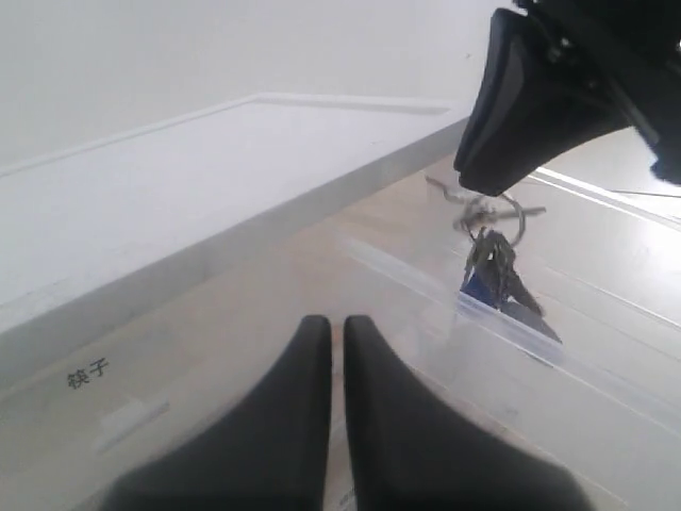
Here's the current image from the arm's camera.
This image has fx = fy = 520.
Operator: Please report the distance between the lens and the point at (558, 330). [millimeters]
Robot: 475 mm or so.
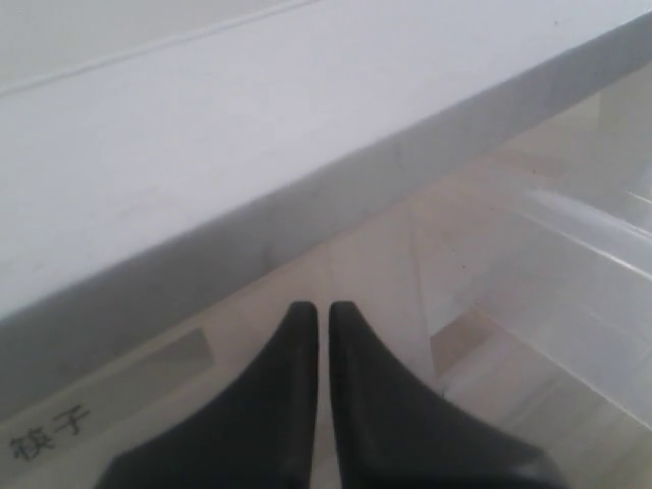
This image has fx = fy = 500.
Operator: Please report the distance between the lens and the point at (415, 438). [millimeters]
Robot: 59 mm or so.
